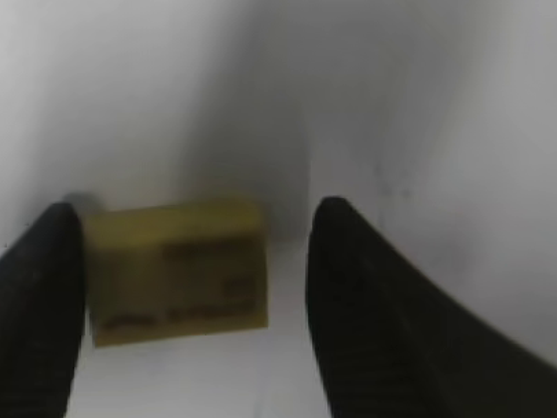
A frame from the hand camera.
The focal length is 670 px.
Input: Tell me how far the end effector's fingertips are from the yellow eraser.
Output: approx 1.0 centimetres
